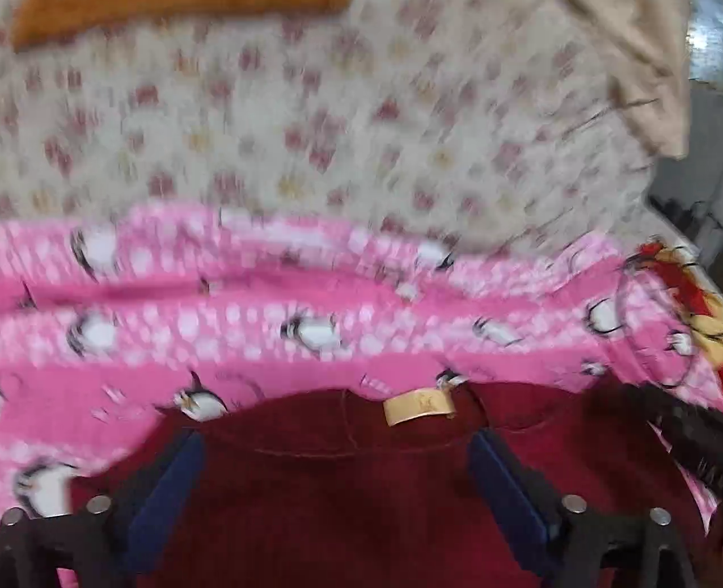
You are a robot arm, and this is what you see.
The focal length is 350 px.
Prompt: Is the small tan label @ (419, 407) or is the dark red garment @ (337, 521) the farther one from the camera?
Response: the small tan label

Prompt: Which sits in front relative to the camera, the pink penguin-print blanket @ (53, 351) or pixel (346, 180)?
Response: the pink penguin-print blanket @ (53, 351)

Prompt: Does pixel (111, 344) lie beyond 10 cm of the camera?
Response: yes

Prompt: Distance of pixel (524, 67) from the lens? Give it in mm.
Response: approx. 374 mm

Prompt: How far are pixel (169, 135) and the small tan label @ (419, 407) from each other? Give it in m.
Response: approx. 0.316 m

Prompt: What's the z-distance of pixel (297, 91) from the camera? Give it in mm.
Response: approx. 311 mm

